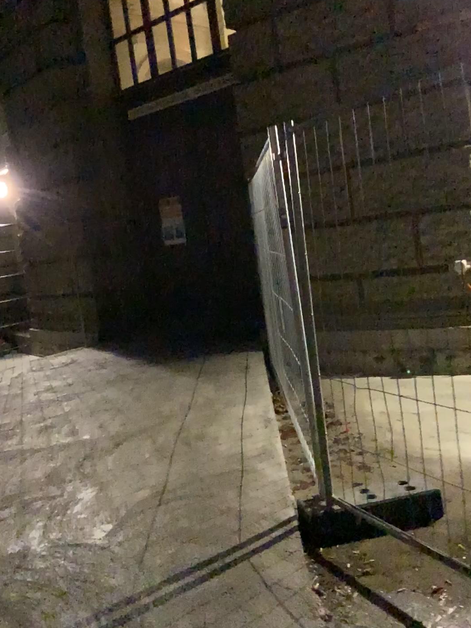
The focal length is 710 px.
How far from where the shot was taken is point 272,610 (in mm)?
2746

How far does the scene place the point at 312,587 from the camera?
9.56 ft

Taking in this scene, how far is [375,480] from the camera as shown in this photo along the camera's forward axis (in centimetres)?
371

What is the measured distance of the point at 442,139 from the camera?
2434mm

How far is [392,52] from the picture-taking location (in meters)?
2.62

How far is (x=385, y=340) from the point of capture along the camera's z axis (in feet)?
9.59

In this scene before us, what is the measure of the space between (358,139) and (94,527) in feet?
7.33

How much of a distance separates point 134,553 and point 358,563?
0.99 m

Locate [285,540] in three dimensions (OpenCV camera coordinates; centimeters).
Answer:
(22, 101, 326)

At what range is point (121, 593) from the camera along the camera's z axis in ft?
9.61

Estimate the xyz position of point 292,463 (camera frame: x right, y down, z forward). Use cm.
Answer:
(32, 84, 407)

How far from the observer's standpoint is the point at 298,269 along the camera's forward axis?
349 cm

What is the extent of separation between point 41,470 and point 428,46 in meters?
3.34

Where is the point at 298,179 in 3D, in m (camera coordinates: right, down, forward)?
(0.30, -0.63, 3.34)

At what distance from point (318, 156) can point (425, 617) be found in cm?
190

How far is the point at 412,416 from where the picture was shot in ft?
9.26

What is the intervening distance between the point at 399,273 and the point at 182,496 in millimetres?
1783
